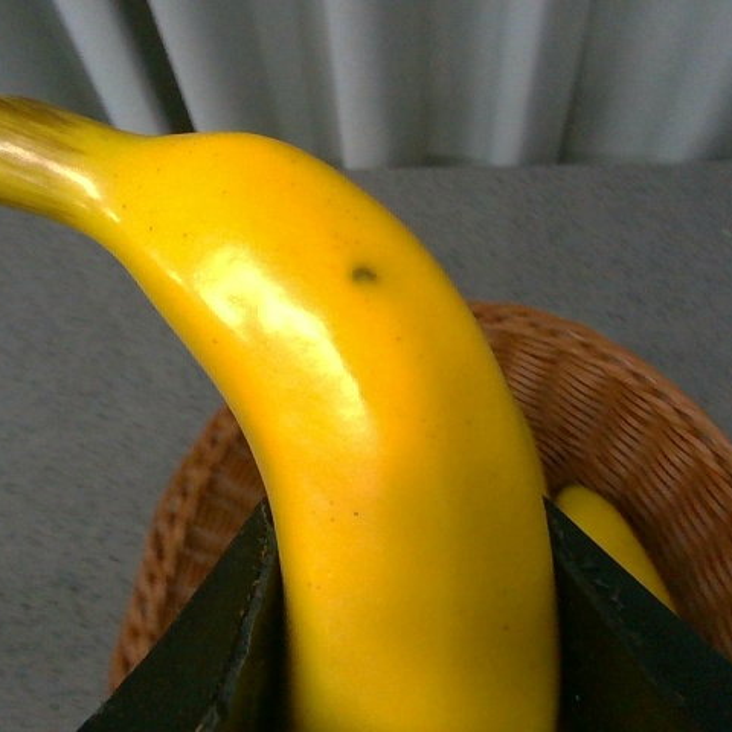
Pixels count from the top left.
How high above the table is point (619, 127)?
Its height is 0.0 cm.

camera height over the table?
The camera is at 30.4 cm.

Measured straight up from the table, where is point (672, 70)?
It's 4.0 cm up.

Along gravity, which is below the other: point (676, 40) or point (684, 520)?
It's point (684, 520).

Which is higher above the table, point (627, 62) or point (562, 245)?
It's point (627, 62).

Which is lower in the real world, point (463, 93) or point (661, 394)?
Point (463, 93) is lower.

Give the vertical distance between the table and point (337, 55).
Its height is 8.0 cm.

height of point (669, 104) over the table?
Its height is 1.5 cm.

